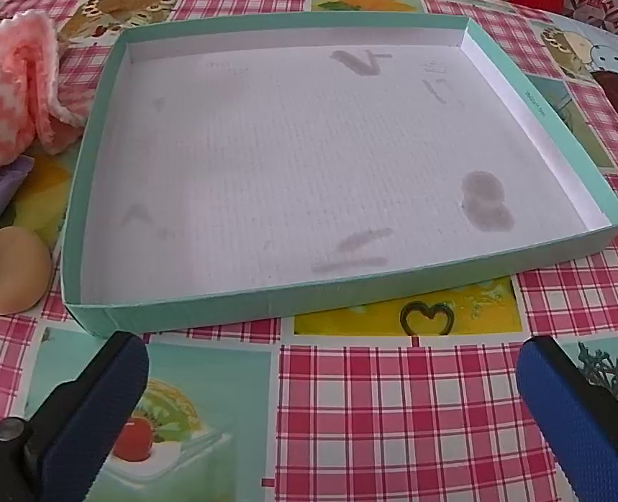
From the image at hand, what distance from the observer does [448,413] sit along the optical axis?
0.178 m

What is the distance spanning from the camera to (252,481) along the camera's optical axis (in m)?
0.159

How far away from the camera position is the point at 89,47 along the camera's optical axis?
32.5cm

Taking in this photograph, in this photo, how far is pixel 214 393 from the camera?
7.09 inches

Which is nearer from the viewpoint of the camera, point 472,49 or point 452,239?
point 452,239

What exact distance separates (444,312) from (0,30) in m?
0.308

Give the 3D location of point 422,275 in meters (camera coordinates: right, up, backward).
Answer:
(0.050, -0.011, -0.191)

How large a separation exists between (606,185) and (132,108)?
1.024ft

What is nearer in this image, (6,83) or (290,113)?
(6,83)

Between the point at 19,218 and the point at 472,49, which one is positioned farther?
the point at 472,49

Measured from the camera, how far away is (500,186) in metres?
0.252

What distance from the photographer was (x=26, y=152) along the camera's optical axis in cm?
24.8

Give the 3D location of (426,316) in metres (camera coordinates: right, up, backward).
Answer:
(0.056, -0.032, -0.206)

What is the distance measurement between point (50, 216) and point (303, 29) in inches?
9.13

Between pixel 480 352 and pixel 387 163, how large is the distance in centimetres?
12.3

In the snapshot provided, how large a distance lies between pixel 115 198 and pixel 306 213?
4.26 inches

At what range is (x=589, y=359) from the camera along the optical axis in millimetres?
191

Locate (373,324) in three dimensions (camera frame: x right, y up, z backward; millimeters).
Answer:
(29, -35, -203)

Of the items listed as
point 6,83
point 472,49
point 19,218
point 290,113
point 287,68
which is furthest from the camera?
point 472,49

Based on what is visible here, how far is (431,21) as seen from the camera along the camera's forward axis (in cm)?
32.8

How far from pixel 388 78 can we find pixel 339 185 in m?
0.120

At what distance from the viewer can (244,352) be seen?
0.628ft

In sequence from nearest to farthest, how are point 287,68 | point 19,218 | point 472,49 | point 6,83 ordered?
1. point 6,83
2. point 19,218
3. point 287,68
4. point 472,49
